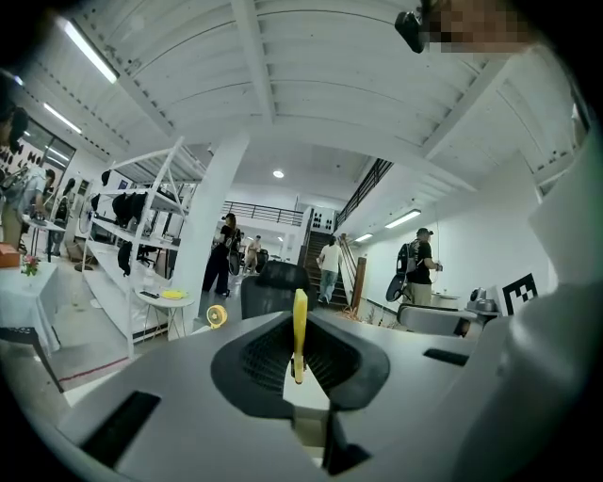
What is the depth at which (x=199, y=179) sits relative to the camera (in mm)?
1425

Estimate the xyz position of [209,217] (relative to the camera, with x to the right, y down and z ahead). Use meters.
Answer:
(-0.930, -0.242, 1.325)

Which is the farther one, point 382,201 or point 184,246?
point 382,201

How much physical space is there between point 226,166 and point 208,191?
367mm

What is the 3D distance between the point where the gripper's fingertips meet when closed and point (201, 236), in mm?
1521

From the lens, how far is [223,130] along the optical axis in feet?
5.00

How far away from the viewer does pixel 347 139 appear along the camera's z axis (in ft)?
4.68

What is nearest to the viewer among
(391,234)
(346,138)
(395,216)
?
(346,138)

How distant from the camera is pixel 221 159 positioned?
1.36 m

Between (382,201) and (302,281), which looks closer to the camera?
(302,281)

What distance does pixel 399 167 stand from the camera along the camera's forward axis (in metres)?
1.92

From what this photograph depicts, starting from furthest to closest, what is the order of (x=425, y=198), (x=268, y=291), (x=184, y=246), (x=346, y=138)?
(x=425, y=198) > (x=346, y=138) > (x=184, y=246) > (x=268, y=291)

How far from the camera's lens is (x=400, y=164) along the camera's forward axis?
151.3cm

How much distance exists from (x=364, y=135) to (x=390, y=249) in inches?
137.21

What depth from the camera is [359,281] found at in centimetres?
291.0

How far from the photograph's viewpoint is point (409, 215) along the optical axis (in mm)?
2435

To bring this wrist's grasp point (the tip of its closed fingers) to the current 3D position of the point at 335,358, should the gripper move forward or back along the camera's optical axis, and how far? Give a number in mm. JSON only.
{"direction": "back", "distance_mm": 37}

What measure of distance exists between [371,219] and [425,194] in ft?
5.70

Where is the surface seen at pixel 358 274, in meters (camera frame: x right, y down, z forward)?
(1.281, 0.725, 2.939)

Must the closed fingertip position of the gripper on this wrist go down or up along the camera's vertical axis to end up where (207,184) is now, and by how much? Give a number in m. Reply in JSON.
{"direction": "up", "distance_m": 0.649}

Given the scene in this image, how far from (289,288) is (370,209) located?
126.43 inches

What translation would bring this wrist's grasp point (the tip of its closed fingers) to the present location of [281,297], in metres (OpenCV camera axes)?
(-0.128, 0.311, 0.780)

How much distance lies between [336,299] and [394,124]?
11.400 feet

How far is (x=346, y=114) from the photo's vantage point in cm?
128.8

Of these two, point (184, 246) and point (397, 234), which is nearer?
point (184, 246)

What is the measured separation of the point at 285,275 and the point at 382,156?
1.81 m

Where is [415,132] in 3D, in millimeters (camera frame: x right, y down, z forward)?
(1396, -1325, 1188)
